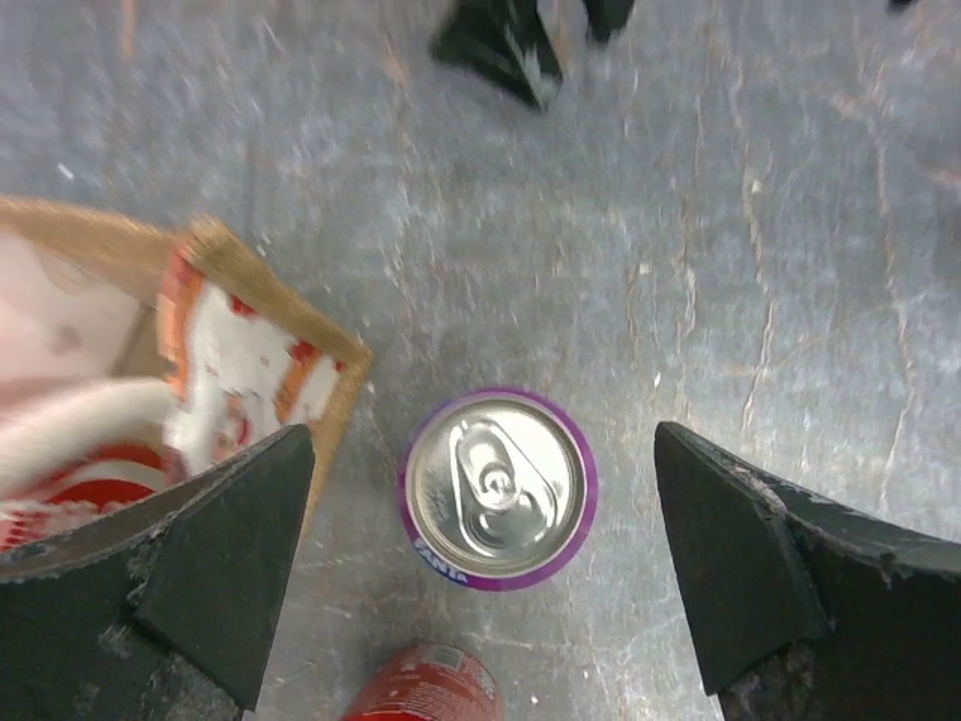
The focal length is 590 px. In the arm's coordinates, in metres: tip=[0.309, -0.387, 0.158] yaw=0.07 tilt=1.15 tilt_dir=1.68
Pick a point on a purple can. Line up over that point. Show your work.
Purple can: at (499, 472)
Where the gripper would land: (489, 448)
Error right in the image ~ 0.003 m
Error up in the image ~ -0.007 m
Image right, in the arm's axes = (cos(yaw), sin(yaw)) = (cos(0.07), sin(0.07)) = (0.998, 0.070)
Image up, in the arm's axes = (-sin(yaw), cos(yaw)) = (-0.070, 0.998)
Move = error right * image right + error up * image up = 0.003 * (0.998, 0.070) + (-0.007) * (-0.070, 0.998) = (0.003, -0.007) m
Target = tip + move = (0.309, -0.387) + (0.003, -0.007) = (0.312, -0.394) m
Length of the move = sqrt(0.003**2 + (-0.007)**2) = 0.008 m
Already lined up (within 0.02 m)? 0.008 < 0.02, so yes
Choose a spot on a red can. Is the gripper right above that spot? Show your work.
Red can: at (431, 682)
Where the gripper would land: (489, 448)
Error right in the image ~ -0.024 m
Error up in the image ~ -0.077 m
Image right, in the arm's axes = (cos(yaw), sin(yaw)) = (cos(0.07), sin(0.07)) = (0.998, 0.070)
Image up, in the arm's axes = (-sin(yaw), cos(yaw)) = (-0.070, 0.998)
Move = error right * image right + error up * image up = -0.024 * (0.998, 0.070) + (-0.077) * (-0.070, 0.998) = (-0.019, -0.079) m
Target = tip + move = (0.309, -0.387) + (-0.019, -0.079) = (0.290, -0.466) m
Length of the move = sqrt((-0.019)**2 + (-0.079)**2) = 0.081 m
Lined up (within 0.02 m)? 0.081 >= 0.02, so no
